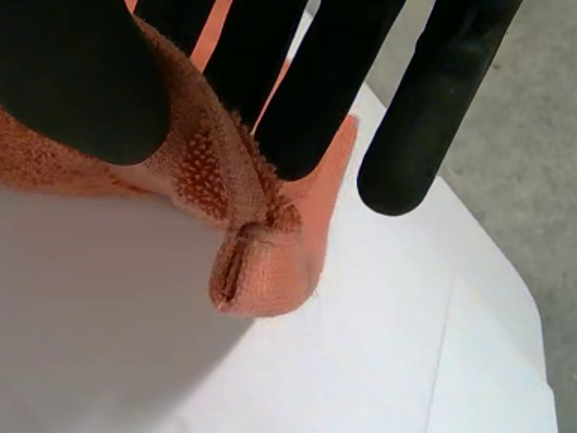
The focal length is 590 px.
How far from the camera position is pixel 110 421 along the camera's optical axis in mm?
172

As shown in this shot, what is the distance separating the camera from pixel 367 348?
31.2 centimetres

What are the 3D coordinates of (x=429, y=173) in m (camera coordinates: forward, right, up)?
(0.126, 0.029, 0.009)

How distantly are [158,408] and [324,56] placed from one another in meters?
0.124

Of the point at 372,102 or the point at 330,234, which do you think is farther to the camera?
the point at 372,102

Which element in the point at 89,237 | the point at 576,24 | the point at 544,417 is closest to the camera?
the point at 89,237

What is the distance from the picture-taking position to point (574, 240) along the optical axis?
0.636 meters

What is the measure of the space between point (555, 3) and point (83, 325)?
544 mm

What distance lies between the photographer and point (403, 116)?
0.407 feet

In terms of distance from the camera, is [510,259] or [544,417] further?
[510,259]

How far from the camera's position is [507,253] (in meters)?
0.661

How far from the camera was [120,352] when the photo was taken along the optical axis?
188 mm

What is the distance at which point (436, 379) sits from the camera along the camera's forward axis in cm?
35.4

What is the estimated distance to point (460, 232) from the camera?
57.4 cm

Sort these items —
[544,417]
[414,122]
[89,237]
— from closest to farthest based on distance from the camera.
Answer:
1. [414,122]
2. [89,237]
3. [544,417]

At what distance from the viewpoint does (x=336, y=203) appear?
0.385 meters

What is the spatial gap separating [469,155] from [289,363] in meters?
0.444

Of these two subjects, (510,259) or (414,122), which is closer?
(414,122)

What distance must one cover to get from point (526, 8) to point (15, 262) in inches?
21.46

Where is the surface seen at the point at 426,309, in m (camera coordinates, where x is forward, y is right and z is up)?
(0.400, 0.088, -0.060)

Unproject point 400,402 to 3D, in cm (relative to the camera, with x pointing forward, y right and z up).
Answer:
(30.8, 5.5, -9.3)

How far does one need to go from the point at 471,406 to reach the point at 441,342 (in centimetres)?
4.1

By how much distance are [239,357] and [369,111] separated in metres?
0.403
